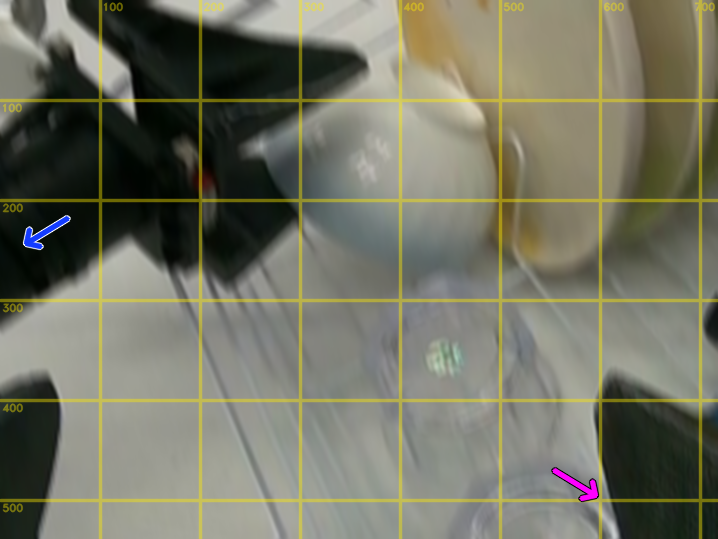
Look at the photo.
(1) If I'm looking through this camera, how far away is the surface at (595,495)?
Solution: 31.1 centimetres.
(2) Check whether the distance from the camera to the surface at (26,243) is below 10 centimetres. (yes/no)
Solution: No.
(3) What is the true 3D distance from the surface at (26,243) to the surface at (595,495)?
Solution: 21.9 centimetres.
